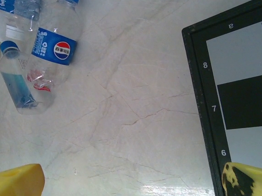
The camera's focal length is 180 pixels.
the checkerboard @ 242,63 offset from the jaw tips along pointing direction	8 cm
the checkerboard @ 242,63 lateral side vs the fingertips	right
